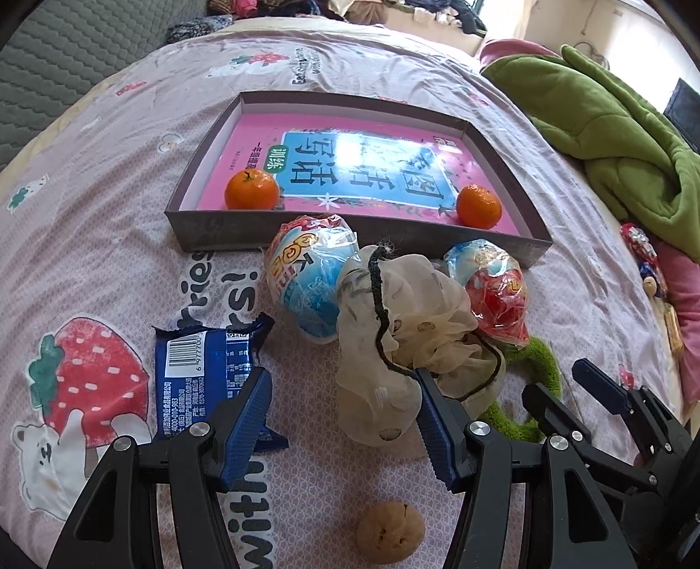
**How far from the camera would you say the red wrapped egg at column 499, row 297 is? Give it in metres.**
Measured from the camera, the red wrapped egg at column 499, row 297 is 0.131 metres away.

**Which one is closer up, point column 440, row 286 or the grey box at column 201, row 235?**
Looking at point column 440, row 286 and the grey box at column 201, row 235, the camera sits closer to point column 440, row 286.

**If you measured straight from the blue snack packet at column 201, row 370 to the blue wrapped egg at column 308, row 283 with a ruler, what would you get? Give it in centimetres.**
Going straight from the blue snack packet at column 201, row 370 to the blue wrapped egg at column 308, row 283 covers 6.3 centimetres.

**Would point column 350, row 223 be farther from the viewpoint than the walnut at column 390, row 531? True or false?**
true

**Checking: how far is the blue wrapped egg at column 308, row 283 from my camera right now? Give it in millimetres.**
The blue wrapped egg at column 308, row 283 has a depth from the camera of 115 millimetres.

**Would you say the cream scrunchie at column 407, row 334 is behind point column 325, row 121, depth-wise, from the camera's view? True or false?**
false

